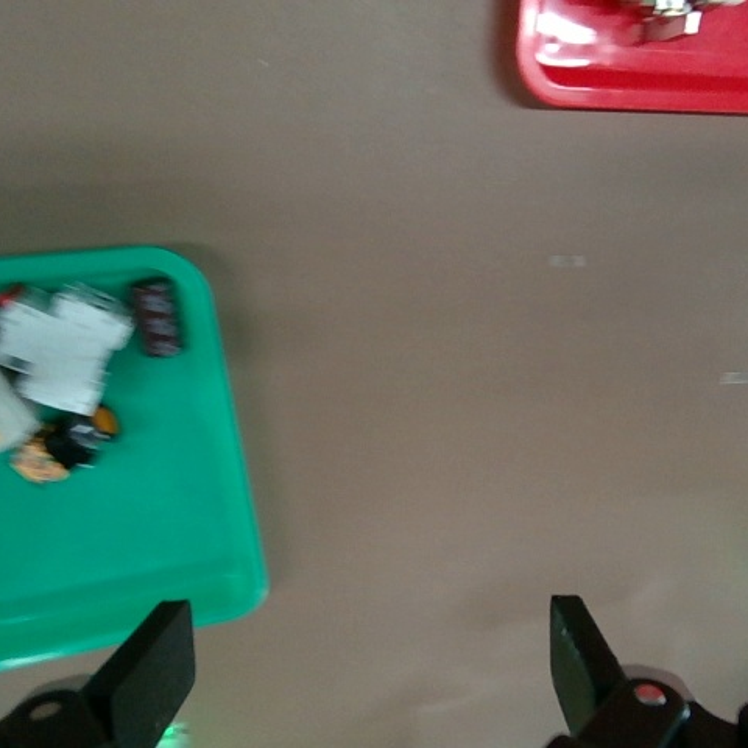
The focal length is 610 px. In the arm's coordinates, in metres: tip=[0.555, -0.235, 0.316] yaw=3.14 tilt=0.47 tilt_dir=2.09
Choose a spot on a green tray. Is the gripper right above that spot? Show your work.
Green tray: at (98, 563)
Going straight down, the gripper lands at: (288, 267)
Offset right in the picture ≈ -0.187 m
Offset up in the picture ≈ -0.234 m
Picture right, in the arm's axes = (cos(yaw), sin(yaw)) = (cos(3.14), sin(3.14)) = (-1.000, 0.002)
Picture up, in the arm's axes = (-sin(yaw), cos(yaw)) = (-0.002, -1.000)
Move = offset right · picture right + offset up · picture up = -0.187 · (-1.000, 0.002) + (-0.234) · (-0.002, -1.000) = (0.187, 0.234) m
Target = tip + move = (0.555, -0.235) + (0.187, 0.234) = (0.742, -0.001) m
Length of the move = √(0.187² + 0.234²) = 0.300 m
Lined up (within 0.02 m)? 0.300 ≥ 0.02, so no
